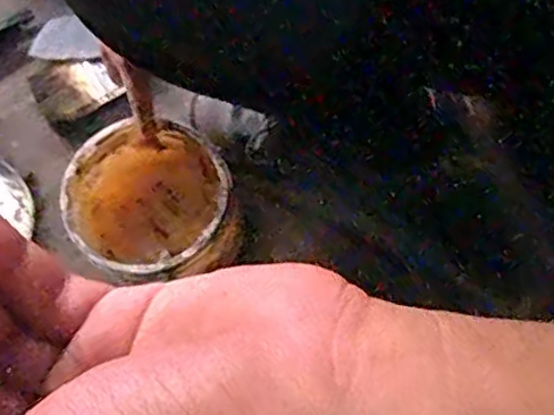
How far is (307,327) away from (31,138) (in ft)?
2.376

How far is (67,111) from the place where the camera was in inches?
30.69

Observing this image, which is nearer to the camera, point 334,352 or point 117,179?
point 334,352

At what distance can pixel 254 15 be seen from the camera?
38.4 cm

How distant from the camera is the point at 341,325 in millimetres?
153

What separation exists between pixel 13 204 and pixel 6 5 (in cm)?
27.5

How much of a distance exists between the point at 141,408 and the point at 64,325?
0.215ft

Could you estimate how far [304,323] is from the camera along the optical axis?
0.153m

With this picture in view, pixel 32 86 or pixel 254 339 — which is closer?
pixel 254 339

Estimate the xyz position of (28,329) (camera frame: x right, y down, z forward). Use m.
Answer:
(-0.066, 0.033, 0.188)

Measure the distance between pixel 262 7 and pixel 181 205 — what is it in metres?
0.390

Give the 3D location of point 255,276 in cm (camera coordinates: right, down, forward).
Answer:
(-0.5, 1.7, 17.2)

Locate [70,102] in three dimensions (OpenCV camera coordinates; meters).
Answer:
(-0.231, -0.118, 0.783)

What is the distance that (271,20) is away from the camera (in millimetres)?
386

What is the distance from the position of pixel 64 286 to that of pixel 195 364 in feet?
0.221

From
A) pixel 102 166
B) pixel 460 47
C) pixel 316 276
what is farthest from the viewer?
pixel 102 166

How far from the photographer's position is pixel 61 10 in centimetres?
83.4

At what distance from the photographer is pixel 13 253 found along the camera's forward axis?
18.2 cm

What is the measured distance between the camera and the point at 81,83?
79.2cm

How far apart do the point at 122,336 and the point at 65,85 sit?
66.3cm

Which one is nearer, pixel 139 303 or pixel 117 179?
pixel 139 303

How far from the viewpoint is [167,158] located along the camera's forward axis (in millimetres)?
715

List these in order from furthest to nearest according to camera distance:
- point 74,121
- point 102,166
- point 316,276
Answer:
1. point 74,121
2. point 102,166
3. point 316,276
